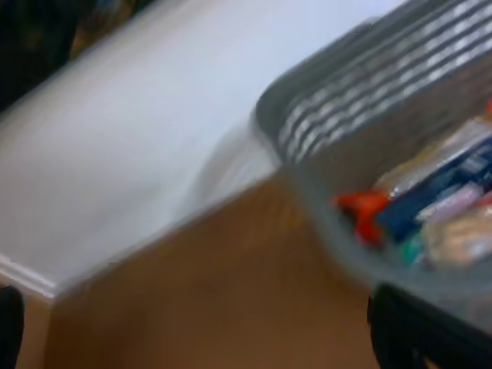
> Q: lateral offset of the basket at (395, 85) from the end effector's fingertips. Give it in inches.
right: 9.5 in
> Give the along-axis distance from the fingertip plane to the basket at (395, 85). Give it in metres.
0.371 m
